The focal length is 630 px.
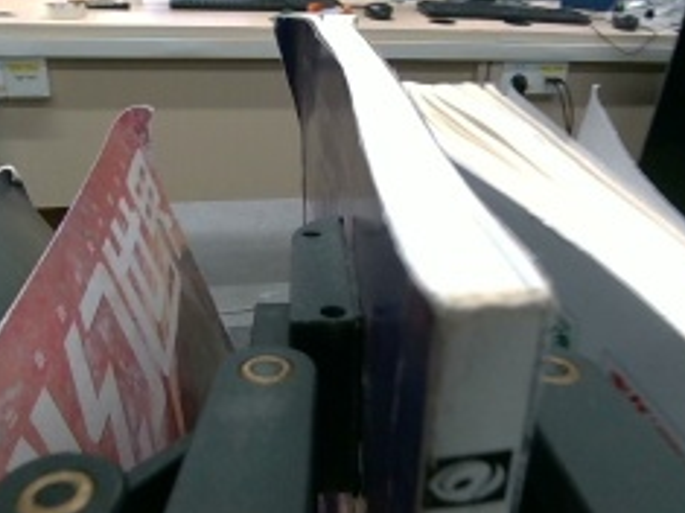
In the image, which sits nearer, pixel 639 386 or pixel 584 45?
pixel 639 386

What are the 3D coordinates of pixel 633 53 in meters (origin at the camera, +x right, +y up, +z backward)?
(0.693, 0.484, -1.503)

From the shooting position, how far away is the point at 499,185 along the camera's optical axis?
140 millimetres

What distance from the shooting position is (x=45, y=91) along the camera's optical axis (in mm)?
1264

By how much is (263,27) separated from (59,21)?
16.30 inches

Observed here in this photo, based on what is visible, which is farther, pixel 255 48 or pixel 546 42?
pixel 546 42

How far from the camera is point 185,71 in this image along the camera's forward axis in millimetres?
1315

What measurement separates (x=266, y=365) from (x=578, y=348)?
6.4 cm

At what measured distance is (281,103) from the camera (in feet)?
4.60

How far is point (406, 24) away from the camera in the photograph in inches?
55.15

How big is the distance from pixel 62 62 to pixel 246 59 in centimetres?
37.5

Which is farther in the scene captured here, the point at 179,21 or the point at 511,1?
the point at 511,1

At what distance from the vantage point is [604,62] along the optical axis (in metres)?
1.51

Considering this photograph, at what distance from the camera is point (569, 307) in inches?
4.77

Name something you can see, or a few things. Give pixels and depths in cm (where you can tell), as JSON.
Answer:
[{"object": "thick white-paged book", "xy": [639, 284], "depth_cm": 10.4}, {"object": "dark-covered book", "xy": [432, 313]}, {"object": "red-covered book", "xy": [97, 324]}]

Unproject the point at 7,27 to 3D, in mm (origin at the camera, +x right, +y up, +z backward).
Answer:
(-658, 449, -1190)

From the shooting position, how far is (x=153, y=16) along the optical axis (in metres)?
1.35

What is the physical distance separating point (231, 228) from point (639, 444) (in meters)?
2.05
